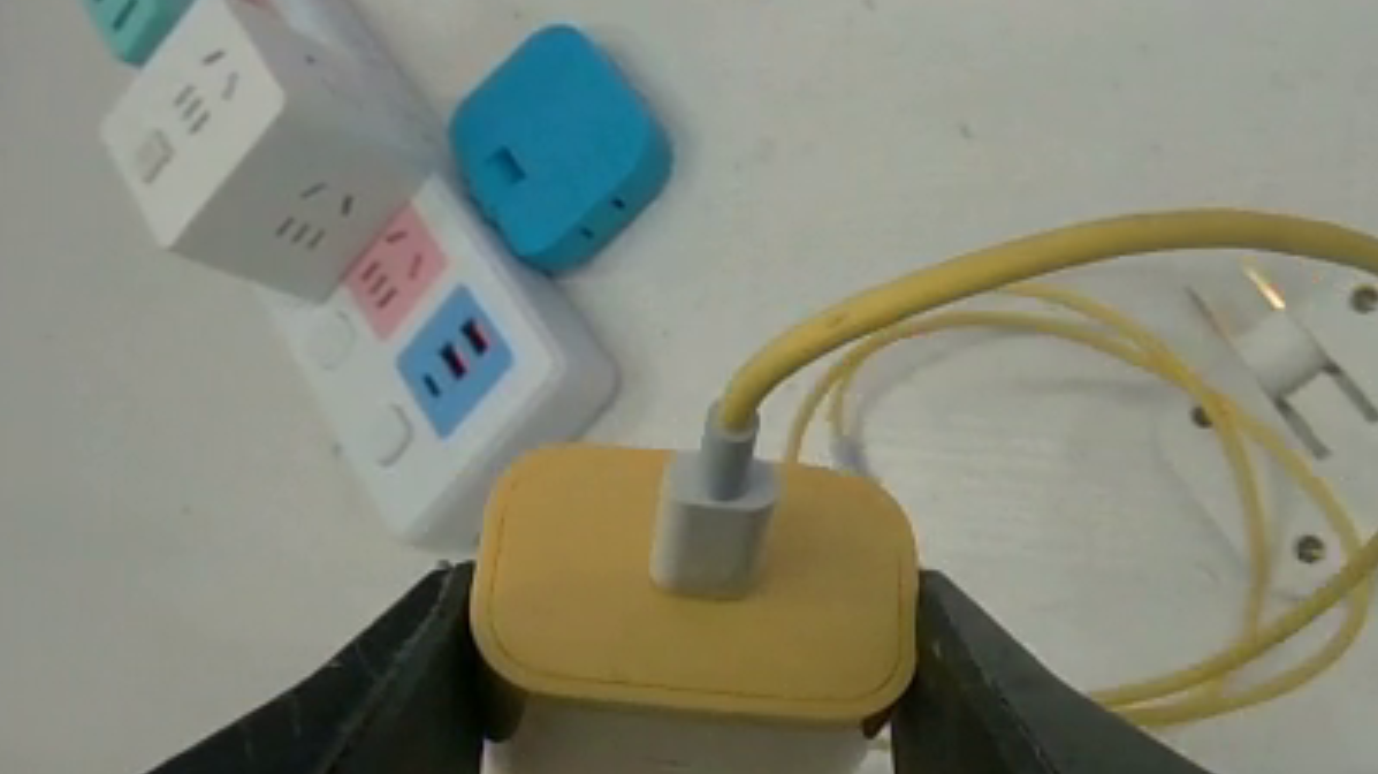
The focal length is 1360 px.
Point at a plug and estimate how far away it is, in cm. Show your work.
Pixel: (267, 177)
Endpoints: (142, 69), (367, 241)
Apparent size = √((367 - 142)² + (241 - 69)²) = 283 px
Physical size ≈ 8.0 cm
Depth = focal length × physical size / apparent size = 1360 × 8.0 / 283 = 38.4 cm
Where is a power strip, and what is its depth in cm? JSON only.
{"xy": [450, 361], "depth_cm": 39.4}
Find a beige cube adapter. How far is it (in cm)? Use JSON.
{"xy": [657, 716], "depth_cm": 12.8}
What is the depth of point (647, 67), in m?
0.411
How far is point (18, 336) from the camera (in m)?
0.567
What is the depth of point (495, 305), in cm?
38.9
